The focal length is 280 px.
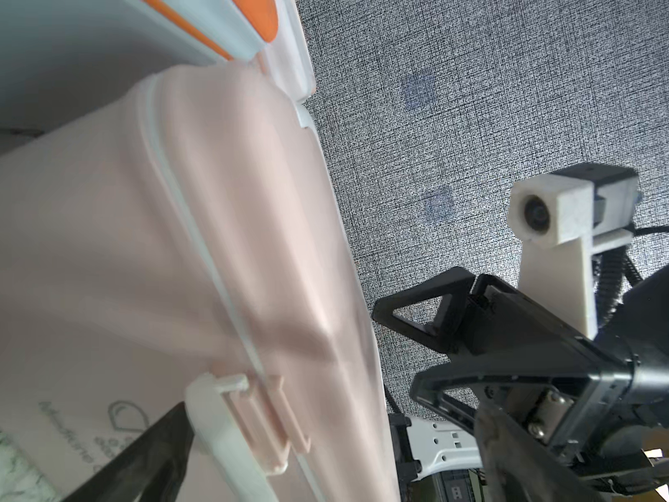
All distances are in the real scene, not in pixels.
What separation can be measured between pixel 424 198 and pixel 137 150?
2.041 feet

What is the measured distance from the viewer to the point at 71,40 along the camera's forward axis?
3.47 inches

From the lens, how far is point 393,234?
64.7cm

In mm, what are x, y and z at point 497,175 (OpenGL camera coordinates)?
(346, 151, -607)

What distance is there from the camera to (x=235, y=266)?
7.4 centimetres

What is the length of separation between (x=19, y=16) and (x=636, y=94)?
86.2 cm

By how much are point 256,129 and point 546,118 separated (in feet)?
2.374

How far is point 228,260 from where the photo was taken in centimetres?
7.3

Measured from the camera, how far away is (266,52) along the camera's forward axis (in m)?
0.200

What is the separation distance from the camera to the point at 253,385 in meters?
0.081

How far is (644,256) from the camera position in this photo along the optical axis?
59.0 centimetres

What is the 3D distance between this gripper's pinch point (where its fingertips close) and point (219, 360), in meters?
0.040

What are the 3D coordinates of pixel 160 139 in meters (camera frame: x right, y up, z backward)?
(-0.039, 0.023, -0.063)

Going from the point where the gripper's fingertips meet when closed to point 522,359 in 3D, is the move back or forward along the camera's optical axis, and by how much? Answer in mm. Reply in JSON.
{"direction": "forward", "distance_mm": 42}

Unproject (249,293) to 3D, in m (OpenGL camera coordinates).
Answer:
(-0.024, -0.011, -0.078)

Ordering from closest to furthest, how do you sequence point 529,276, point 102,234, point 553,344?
point 102,234 < point 553,344 < point 529,276

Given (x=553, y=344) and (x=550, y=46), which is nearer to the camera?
(x=553, y=344)

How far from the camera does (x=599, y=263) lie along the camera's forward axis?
0.155 metres

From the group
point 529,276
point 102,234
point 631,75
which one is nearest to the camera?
point 102,234

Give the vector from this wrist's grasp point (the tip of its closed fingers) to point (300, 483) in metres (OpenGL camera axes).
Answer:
(-0.011, -0.031, -0.011)

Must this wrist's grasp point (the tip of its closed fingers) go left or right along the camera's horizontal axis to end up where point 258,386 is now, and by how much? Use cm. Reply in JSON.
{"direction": "left", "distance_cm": 2.1}

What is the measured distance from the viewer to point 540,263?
0.164 metres

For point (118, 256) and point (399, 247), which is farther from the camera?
point (399, 247)

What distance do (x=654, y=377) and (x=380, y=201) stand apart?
1.729 ft

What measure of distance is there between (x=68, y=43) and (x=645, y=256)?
2.902 feet

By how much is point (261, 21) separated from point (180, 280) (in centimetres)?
12.1
